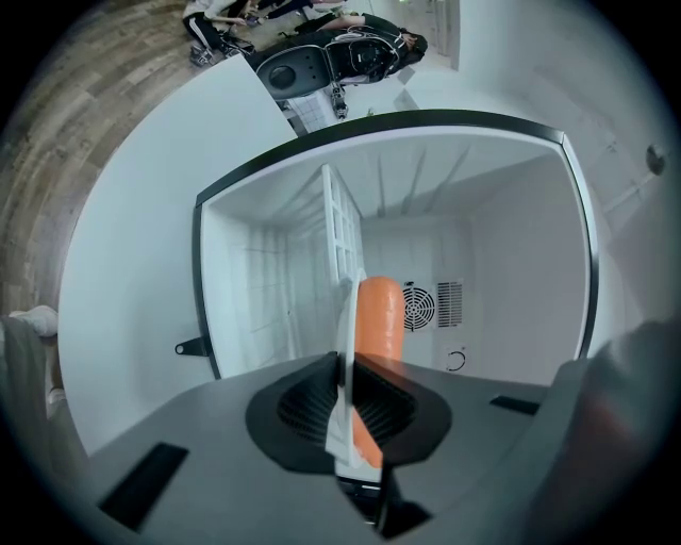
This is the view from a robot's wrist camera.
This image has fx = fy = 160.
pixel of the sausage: 379,315
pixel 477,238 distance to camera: 242 millimetres
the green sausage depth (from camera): not in this picture
